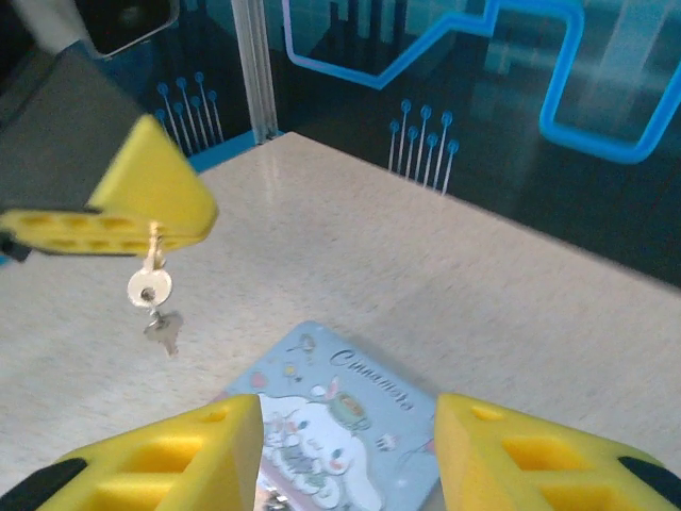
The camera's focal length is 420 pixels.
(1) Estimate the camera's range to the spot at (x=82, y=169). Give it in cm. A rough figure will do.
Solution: 12 cm
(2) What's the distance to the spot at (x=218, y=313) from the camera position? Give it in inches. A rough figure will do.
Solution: 20 in
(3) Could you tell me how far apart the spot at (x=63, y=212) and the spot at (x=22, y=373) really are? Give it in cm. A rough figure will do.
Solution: 44 cm
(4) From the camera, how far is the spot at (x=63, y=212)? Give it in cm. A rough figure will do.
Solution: 12 cm
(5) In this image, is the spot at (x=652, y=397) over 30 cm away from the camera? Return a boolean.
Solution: true
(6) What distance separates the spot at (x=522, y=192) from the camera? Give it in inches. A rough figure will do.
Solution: 24 in
